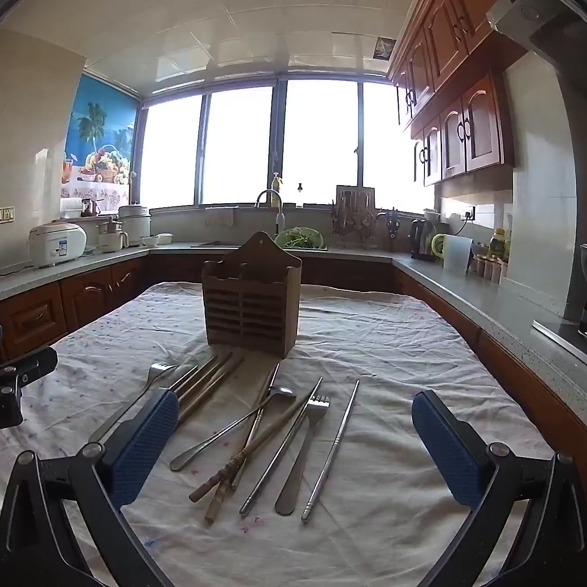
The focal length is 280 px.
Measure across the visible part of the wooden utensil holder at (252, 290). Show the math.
Real span ≈ 19.1 cm
Edges: (246, 348), (254, 234)
Span in pixels = sqrt((254 - 246)^2 + (348 - 234)^2) = 114 px
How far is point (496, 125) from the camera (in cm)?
64.4
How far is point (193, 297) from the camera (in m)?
0.724
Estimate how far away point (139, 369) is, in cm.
35.4
